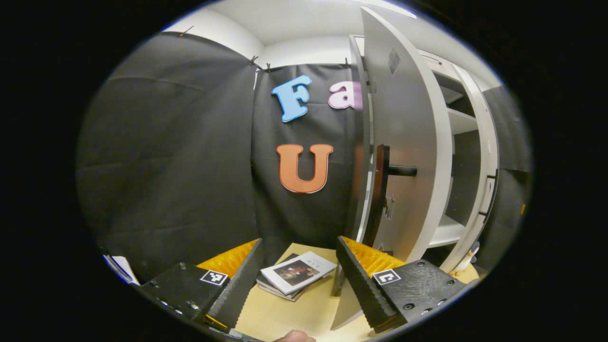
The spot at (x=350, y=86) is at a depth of 71.7 centimetres.
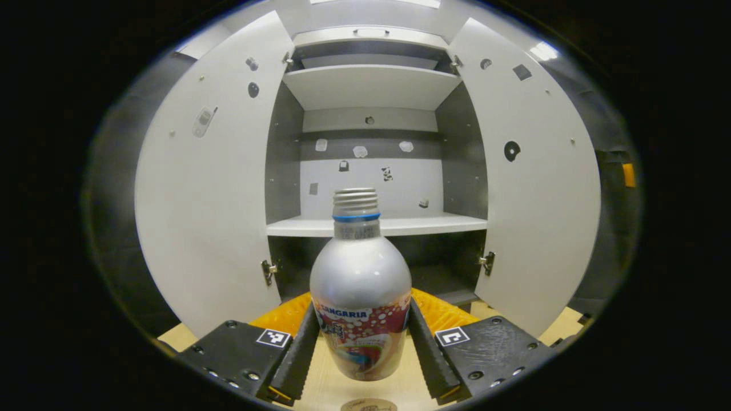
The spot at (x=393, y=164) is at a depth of 56.6 centimetres.
